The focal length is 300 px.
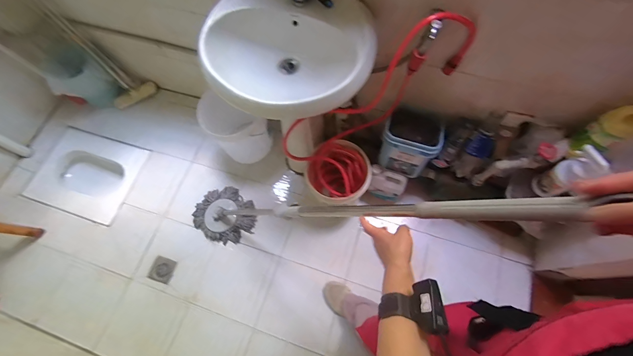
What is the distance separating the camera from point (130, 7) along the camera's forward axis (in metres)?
1.18

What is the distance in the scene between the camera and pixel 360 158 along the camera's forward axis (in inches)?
47.12

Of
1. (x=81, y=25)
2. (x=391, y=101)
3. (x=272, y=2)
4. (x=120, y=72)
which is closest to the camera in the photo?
(x=272, y=2)

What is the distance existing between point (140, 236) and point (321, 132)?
926 mm

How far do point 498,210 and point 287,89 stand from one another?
2.186 ft

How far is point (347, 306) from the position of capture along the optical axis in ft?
3.76

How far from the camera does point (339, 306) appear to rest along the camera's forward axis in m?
1.16

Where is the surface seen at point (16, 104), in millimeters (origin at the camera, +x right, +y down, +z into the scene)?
(-1440, -354, 1443)

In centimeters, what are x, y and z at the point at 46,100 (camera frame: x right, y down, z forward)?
(-140.4, -40.4, 156.1)

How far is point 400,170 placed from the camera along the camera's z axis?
3.851 feet

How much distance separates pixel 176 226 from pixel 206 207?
0.15 m

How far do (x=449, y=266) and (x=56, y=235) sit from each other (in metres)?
1.70

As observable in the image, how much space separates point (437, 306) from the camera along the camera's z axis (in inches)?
16.40

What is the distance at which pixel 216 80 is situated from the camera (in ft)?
2.46

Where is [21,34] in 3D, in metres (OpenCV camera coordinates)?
(-1.265, -0.616, 1.289)

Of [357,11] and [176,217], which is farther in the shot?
[176,217]

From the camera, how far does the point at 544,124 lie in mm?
978

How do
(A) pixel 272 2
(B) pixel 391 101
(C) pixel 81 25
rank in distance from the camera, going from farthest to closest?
(C) pixel 81 25 > (B) pixel 391 101 > (A) pixel 272 2

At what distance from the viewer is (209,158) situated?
56.98 inches

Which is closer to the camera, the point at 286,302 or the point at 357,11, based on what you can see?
the point at 357,11

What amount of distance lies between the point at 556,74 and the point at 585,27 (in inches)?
6.43

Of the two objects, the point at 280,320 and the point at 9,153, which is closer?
the point at 280,320

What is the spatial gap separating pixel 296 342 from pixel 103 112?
150.4 cm
